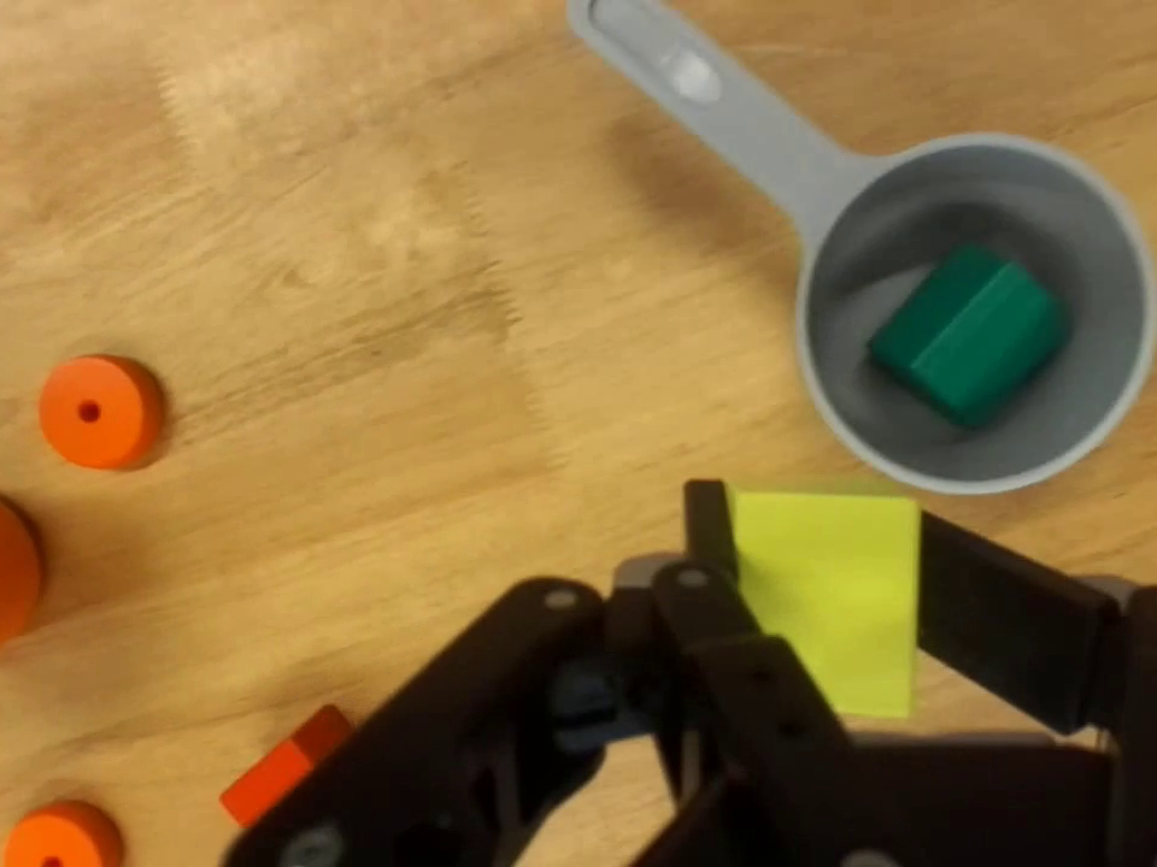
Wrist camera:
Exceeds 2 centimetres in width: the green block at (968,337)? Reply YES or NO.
YES.
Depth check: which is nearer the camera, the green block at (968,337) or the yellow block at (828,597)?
Pretty sure it's the yellow block.
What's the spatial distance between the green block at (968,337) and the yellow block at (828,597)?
12 centimetres
